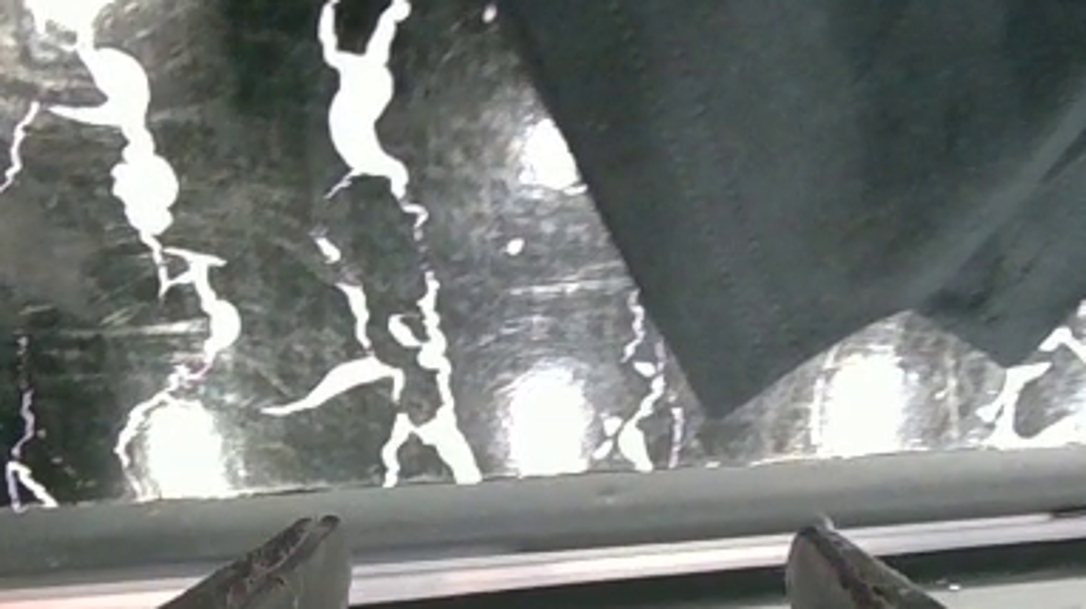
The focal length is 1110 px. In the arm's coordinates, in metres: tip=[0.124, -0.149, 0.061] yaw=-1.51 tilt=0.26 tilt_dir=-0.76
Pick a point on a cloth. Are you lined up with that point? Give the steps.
Cloth: pixel (891, 7)
Where the gripper would land: (512, 321)
Gap right in the image ≈ 0.059 m
Gap up in the image ≈ 0.052 m
Image right, in the arm's axes = (cos(yaw), sin(yaw)) = (cos(-1.51), sin(-1.51)) = (0.061, -0.998)
Image up, in the arm's axes = (-sin(yaw), cos(yaw)) = (0.998, 0.061)
Move = gap right · image right + gap up · image up = 0.059 · (0.061, -0.998) + 0.052 · (0.998, 0.061) = (0.055, -0.056) m
Target = tip + move = (0.124, -0.149) + (0.055, -0.056) = (0.179, -0.205) m
Length of the move = √(0.055² + (-0.056)²) = 0.078 m
Lined up (within 0.02 m)? 0.078 ≥ 0.02, so no
